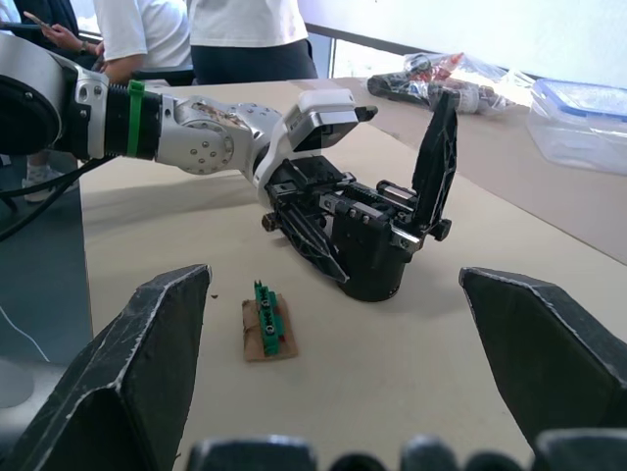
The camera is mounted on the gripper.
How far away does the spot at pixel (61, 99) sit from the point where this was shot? ~0.266 metres
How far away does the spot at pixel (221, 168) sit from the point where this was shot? ~0.341 metres
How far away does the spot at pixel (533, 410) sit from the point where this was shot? ~0.076 metres
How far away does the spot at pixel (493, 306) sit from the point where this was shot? ~0.090 metres
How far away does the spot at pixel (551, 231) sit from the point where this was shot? ~0.358 metres
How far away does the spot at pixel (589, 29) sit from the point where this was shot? ~0.743 metres
